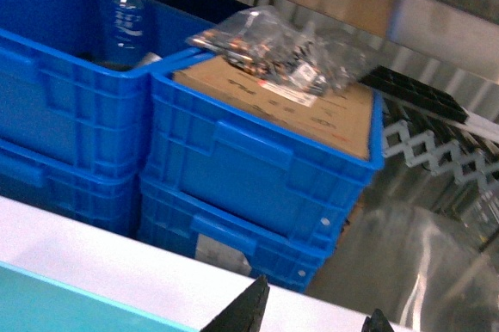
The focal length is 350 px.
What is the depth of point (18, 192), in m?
0.488
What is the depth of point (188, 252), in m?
0.552
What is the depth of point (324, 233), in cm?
48.7
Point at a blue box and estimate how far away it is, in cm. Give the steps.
Location: (175, 218)
Edge pixels: (142, 207), (310, 279)
Size in pixels = sqrt((310 - 142)**2 + (279 - 207)**2) = 183 px
True size ~ 28.0 cm
Distance from the camera = focal length * true size / size in pixels = 350 * 28.0 / 183 = 53.6 cm
